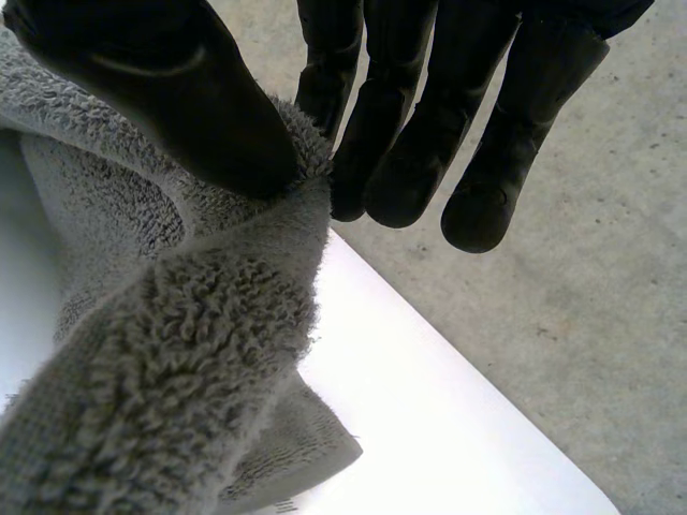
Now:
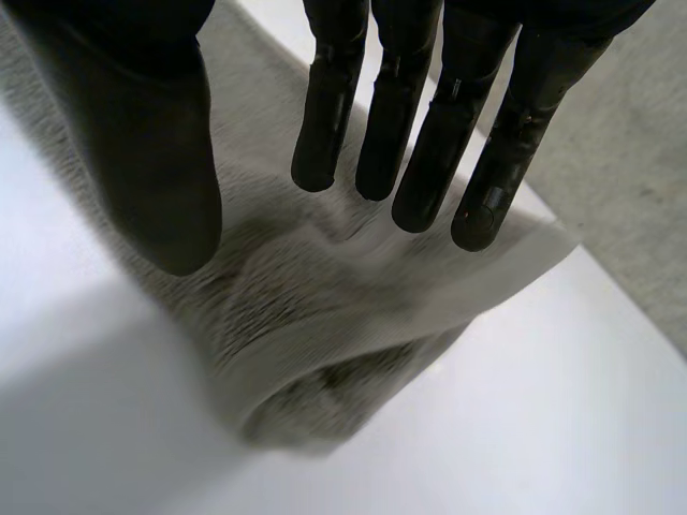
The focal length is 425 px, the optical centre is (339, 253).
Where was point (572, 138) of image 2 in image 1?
[468, 282]
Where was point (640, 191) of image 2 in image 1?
[536, 330]
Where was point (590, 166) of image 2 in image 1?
[488, 308]
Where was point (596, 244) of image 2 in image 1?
[507, 383]
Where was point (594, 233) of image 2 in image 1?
[503, 372]
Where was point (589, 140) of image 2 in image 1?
[483, 283]
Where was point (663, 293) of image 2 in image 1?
[578, 431]
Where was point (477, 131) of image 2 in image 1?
[380, 276]
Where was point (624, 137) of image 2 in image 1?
[512, 280]
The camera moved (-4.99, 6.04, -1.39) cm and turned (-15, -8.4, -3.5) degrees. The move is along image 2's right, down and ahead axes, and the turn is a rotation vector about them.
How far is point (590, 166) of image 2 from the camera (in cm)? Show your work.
Same point in image 1: (488, 308)
Lens distortion: small
With the camera's turn undone = (488, 308) rotated by (15, 8.4, 3.5) degrees = (562, 208)
Shift in y = 208 - 166 = 42 px
Pixels from centre = 208 - 253 = -45 px
Depth = (focal length × move down - pixels from centre × move ahead) / shift = (425 × 6.04 - (-45) × (-1.39)) / 42 = (2567 - 62.55) / 42 = 2504.45 / 42 = 59.6 cm
